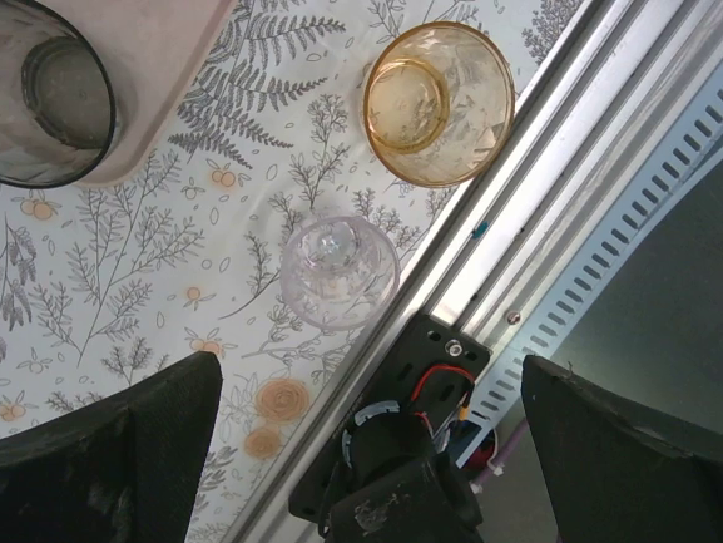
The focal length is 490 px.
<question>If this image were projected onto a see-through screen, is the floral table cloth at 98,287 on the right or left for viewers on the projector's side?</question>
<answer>left</answer>
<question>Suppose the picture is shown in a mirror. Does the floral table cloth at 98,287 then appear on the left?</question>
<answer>no</answer>
